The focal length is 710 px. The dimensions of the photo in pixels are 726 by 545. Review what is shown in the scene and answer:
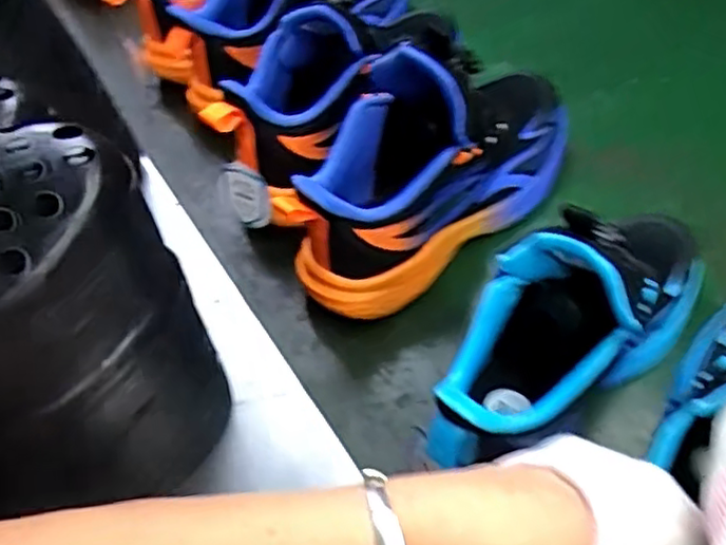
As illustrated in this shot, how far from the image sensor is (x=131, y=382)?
351 mm

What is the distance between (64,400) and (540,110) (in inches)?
14.79

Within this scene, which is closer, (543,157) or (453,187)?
(453,187)

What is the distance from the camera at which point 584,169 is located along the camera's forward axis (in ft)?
1.929

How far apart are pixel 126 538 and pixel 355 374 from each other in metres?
0.238

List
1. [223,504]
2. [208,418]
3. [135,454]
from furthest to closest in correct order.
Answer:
1. [208,418]
2. [135,454]
3. [223,504]

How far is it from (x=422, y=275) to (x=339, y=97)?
133mm

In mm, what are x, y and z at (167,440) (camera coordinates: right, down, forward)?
(-105, 90, 392)

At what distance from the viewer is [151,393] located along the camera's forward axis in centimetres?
36.8

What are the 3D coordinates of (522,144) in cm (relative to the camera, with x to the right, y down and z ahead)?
(11.7, -9.4, 51.3)

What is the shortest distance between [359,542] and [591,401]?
24.3 cm

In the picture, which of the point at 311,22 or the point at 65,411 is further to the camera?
the point at 311,22

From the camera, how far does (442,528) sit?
24.9 cm

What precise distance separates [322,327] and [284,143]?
0.128 m

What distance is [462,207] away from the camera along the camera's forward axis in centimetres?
48.3

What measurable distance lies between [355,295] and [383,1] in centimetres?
33.0

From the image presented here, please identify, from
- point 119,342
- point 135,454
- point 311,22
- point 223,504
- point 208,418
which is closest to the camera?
point 223,504

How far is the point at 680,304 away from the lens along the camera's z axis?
443 millimetres

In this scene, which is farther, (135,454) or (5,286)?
(135,454)

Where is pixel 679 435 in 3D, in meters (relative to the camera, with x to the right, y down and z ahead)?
(0.147, 0.076, 0.324)

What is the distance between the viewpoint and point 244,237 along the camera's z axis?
1.793 feet

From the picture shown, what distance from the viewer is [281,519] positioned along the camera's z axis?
0.252 meters

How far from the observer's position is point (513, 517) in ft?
0.838
